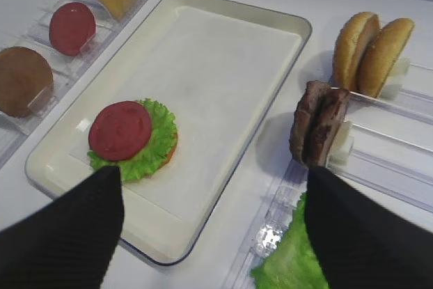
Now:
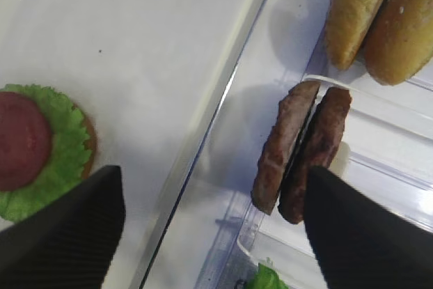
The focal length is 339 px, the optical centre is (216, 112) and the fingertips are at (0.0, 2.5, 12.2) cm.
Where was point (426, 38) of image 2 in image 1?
[388, 56]
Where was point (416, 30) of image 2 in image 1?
[382, 53]
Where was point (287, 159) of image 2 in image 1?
[311, 108]
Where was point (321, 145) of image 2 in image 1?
[331, 102]
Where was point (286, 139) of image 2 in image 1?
[311, 95]
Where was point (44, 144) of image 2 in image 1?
[146, 133]
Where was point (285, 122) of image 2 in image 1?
[310, 88]
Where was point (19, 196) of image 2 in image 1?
[121, 166]
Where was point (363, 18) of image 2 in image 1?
[351, 47]
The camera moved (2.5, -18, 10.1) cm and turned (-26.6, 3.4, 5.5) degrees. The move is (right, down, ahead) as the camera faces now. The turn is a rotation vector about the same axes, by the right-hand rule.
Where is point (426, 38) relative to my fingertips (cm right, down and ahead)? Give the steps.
In image 1: (388, 56)
Lens distortion: small
Corrected for the turn = (388, 56) rotated by (26.6, -3.4, -5.5) degrees = (383, -149)
Shift in y = -149 − 38 = -187 px
Pixels from centre = -149 − 112 = -261 px
Depth = (focal length × move down − pixels from centre × move ahead) / shift = (339 × (-18) − (-261) × 10.1) / (-187) = (-6102 − (-2636.1)) / (-187) = -3465.9 / (-187) = 18.5 cm
Right of the camera ≈ 11.3 cm
Down from the camera ≈ -4.0 cm
From the fingertips = (right, down, depth) − fingertips = (11.3, -4.0, 18.5) − (0.0, 2.5, 12.2) = (11.3, -6.5, 6.3) cm
Is that point where the fingertips would close? no
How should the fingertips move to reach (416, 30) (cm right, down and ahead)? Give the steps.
In image 1: (382, 53)
Lens distortion: small
Corrected for the turn = (382, 53) rotated by (26.6, -3.4, -5.5) degrees = (377, -153)
Shift in y = -153 − 30 = -183 px
Pixels from centre = -153 − 112 = -265 px
Depth = (focal length × move down − pixels from centre × move ahead) / shift = (339 × (-18) − (-265) × 10.1) / (-183) = (-6102 − (-2676.5)) / (-183) = -3425.5 / (-183) = 18.7 cm
Right of the camera = (x − centre x) × depth / focal length = (416 − 216) × 18.7 / 339 = 11.0 cm
Down from the camera = (y − centre y) × depth / focal length = (30 − 112) × 18.7 / 339 = -4.5 cm
From the fingertips = (right, down, depth) − fingertips = (11.0, -4.5, 18.7) − (0.0, 2.5, 12.2) = (11.0, -7.0, 6.5) cm
Is that point where the fingertips would close? no
